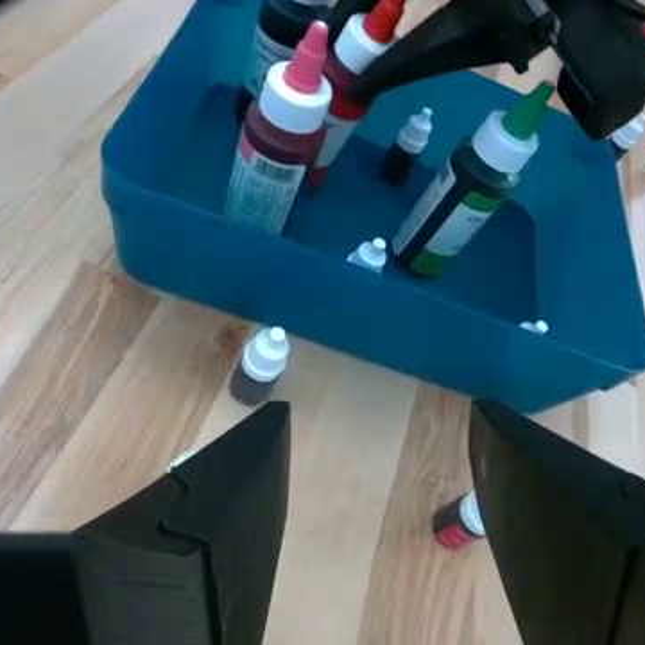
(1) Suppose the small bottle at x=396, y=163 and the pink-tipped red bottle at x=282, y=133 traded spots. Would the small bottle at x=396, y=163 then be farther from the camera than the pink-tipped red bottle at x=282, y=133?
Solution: no
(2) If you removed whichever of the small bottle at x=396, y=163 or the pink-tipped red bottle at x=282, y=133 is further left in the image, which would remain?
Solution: the small bottle
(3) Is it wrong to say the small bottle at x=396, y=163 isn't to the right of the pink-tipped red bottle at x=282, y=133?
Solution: yes
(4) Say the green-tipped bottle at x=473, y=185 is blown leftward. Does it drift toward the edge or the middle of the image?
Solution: the middle
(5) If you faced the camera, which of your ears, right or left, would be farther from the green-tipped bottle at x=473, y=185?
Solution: right
